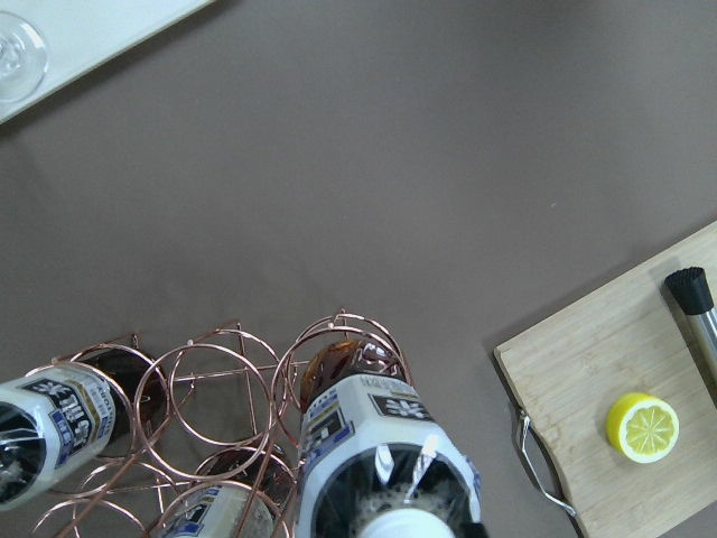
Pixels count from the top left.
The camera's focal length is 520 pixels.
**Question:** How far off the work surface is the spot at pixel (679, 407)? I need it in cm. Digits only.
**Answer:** 1.8

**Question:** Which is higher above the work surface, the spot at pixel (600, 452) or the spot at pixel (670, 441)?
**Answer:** spot at pixel (670, 441)

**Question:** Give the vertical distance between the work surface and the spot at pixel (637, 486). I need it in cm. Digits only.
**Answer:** 1.7

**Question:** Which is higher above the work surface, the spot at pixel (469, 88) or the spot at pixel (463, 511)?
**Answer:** spot at pixel (463, 511)

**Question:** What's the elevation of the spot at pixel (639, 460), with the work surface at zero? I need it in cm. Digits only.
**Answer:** 3.8

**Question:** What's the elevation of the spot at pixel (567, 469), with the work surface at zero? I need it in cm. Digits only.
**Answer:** 1.6

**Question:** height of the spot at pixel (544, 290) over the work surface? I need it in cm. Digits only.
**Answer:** 0.0

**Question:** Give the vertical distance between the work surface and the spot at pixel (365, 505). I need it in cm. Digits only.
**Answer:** 28.5

